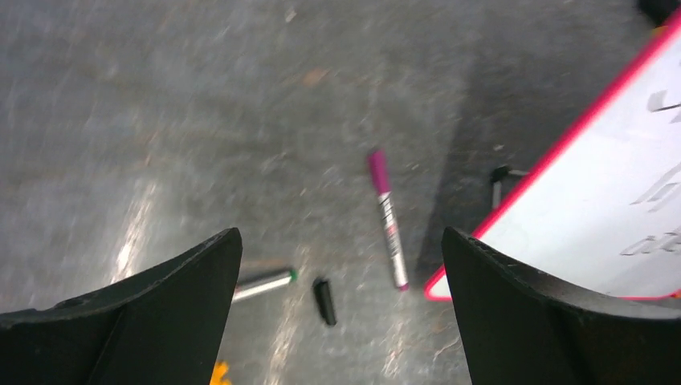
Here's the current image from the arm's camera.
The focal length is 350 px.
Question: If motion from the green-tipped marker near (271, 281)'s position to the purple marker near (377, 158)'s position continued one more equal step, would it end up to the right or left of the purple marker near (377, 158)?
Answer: Right.

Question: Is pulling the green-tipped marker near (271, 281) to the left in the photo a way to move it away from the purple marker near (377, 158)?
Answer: Yes.

